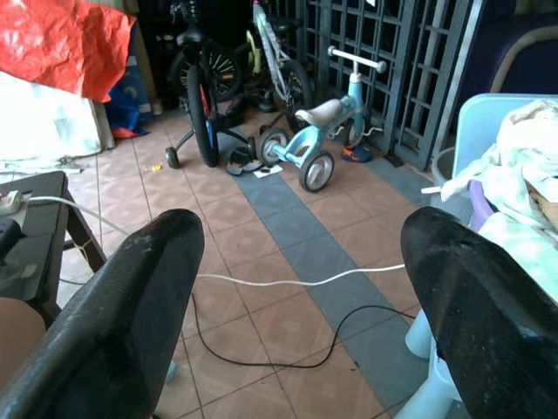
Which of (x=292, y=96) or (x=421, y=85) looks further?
(x=292, y=96)

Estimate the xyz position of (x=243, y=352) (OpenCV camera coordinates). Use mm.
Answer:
(-106, 381, 944)

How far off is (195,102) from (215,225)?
472 millimetres

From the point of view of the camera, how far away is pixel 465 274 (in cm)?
7.0

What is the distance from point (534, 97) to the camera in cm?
56.5

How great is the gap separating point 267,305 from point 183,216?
995mm

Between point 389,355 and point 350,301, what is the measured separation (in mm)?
182

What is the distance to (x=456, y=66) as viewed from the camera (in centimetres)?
134.8

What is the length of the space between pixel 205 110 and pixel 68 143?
2.417 ft

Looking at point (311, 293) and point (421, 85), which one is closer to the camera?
point (311, 293)

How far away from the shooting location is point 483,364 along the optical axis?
2.58 inches

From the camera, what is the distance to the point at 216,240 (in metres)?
1.26

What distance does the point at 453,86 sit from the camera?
4.532 ft

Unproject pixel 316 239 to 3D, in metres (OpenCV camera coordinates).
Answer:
(0.116, 0.106, 1.237)

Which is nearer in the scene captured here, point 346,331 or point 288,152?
point 346,331

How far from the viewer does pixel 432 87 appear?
54.06 inches

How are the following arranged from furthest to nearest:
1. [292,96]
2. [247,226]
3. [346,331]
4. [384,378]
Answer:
[292,96], [247,226], [346,331], [384,378]

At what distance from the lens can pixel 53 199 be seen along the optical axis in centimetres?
73.3

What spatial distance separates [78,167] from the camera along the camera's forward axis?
167.6cm

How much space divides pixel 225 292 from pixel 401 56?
3.622 feet

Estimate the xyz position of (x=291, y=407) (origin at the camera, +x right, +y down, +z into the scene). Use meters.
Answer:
(0.019, 0.476, 0.850)

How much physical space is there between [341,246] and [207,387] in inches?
23.48

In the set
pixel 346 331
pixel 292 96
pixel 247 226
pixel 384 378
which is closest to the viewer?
pixel 384 378
